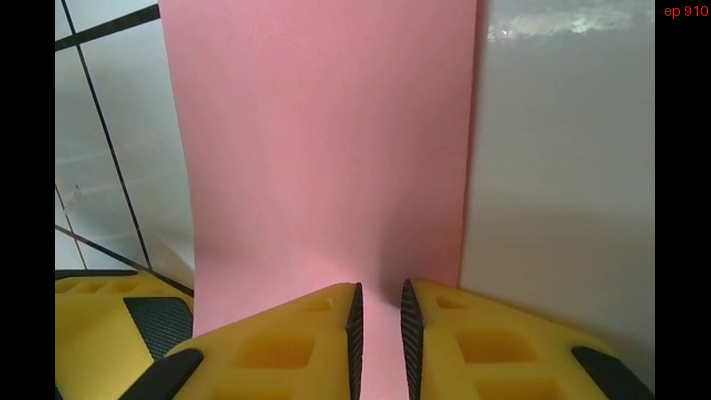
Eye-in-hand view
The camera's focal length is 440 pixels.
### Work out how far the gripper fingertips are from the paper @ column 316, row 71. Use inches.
2.0 in

